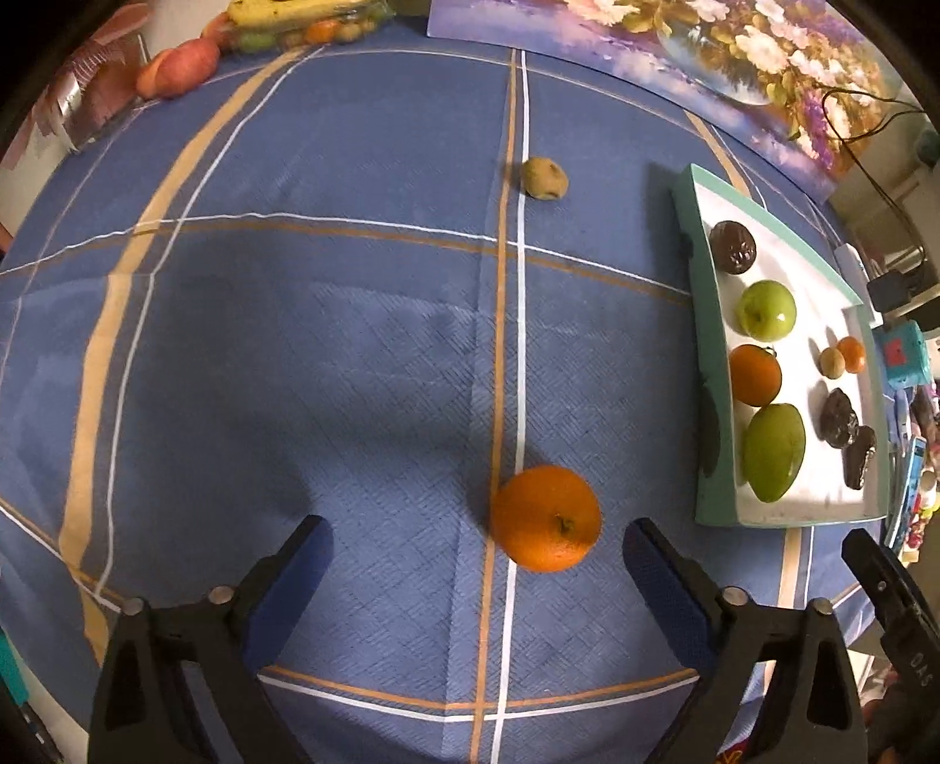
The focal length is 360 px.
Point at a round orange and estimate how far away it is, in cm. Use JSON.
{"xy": [544, 519], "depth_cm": 11.0}
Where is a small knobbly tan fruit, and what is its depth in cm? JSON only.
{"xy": [544, 178], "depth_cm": 15.3}
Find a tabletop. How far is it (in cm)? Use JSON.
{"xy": [328, 329], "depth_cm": 13.8}
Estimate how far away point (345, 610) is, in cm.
11.8
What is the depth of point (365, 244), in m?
0.148
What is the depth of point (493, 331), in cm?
15.0
